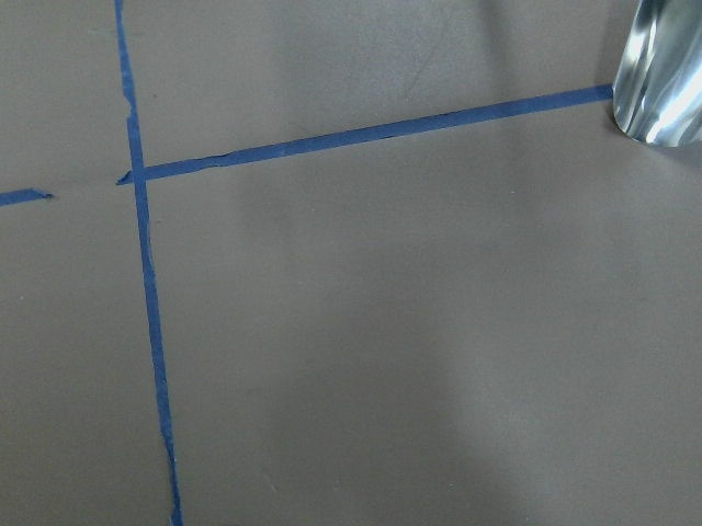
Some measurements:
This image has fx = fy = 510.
Query: Depth reading at pixel [174, 510]?
Options: 75 centimeters | 38 centimeters
Result: 38 centimeters
Query: Estimate the camera's range to pixel [284, 385].
Options: 7 centimeters | 36 centimeters | 21 centimeters | 12 centimeters
Result: 36 centimeters
Query: Please tell me the depth of pixel [547, 244] as seen from the camera.
Options: 23 centimeters | 50 centimeters | 34 centimeters | 15 centimeters
Result: 34 centimeters
Query: What is the distance between the camera and pixel [653, 388]?
Options: 33 centimeters | 69 centimeters
Result: 33 centimeters
Query: Depth reading at pixel [261, 456]?
Options: 69 centimeters | 37 centimeters
Result: 37 centimeters
Query: Quick one: depth of pixel [297, 252]?
Options: 36 centimeters | 51 centimeters
Result: 36 centimeters
Query: Tell me the distance from the viewpoint to pixel [408, 332].
Options: 127 centimeters | 18 centimeters | 67 centimeters | 35 centimeters
Result: 35 centimeters
Query: How far are pixel [261, 456] and pixel [653, 388] from each other?
Options: 27 centimeters | 14 centimeters | 7 centimeters
Result: 27 centimeters
